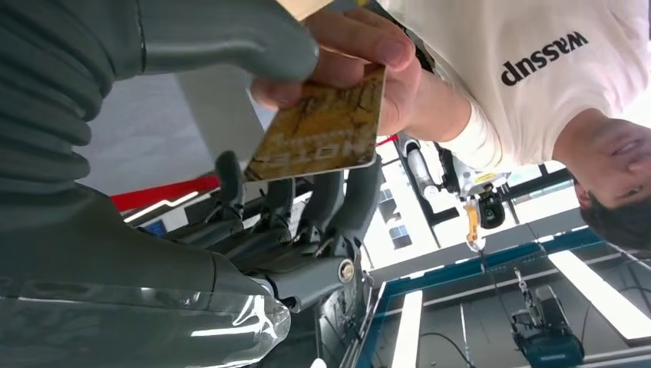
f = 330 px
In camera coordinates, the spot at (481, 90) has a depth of 55 centimetres.
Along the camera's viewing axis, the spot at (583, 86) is 52 centimetres out.
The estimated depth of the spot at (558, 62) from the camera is 52 centimetres.
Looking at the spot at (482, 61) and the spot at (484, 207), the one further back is the spot at (484, 207).
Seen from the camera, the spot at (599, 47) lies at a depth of 51 centimetres.
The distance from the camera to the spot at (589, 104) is 53 centimetres.
